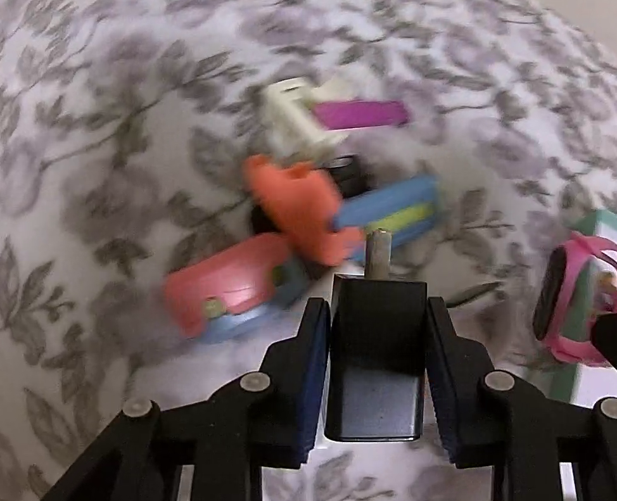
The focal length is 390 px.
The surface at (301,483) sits 186 mm from the camera.
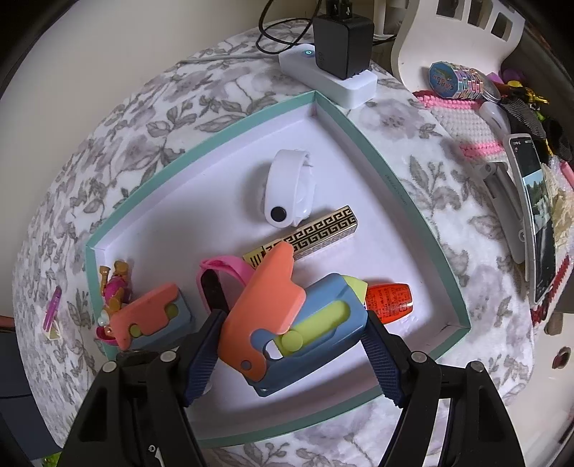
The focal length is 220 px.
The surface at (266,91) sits 203 mm from the camera.
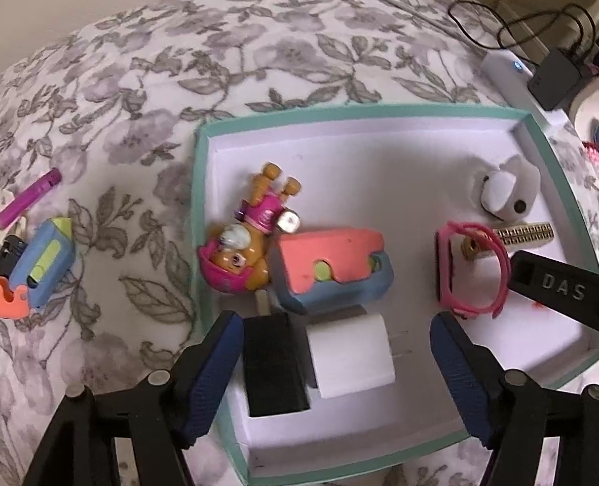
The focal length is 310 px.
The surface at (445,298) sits 176 mm from the camera.
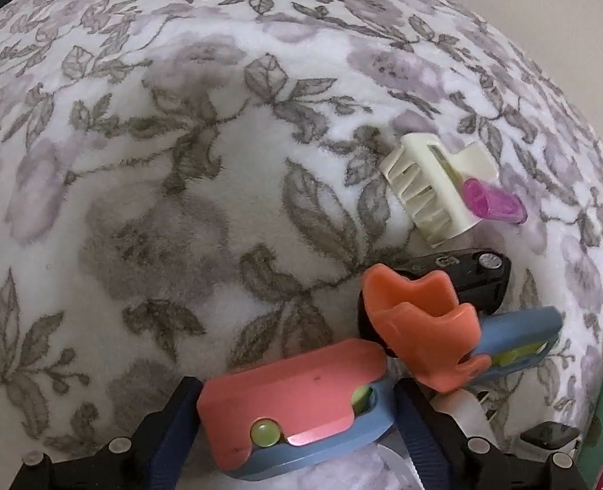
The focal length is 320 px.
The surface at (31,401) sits 92 mm from the camera.
